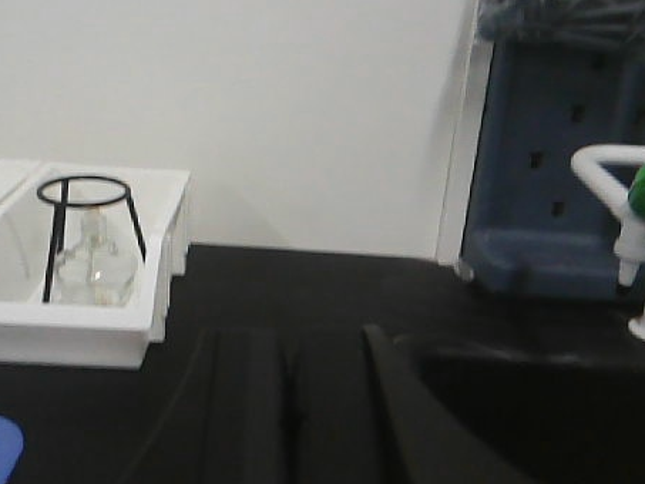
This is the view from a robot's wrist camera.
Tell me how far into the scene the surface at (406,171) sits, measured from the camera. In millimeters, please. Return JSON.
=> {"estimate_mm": 809}
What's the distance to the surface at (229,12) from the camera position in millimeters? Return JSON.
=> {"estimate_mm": 733}
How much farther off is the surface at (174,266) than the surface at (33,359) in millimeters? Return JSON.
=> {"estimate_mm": 153}
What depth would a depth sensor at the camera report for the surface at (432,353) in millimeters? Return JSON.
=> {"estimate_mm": 660}
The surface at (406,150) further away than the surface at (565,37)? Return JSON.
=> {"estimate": true}
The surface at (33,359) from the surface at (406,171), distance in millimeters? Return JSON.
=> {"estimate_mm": 441}
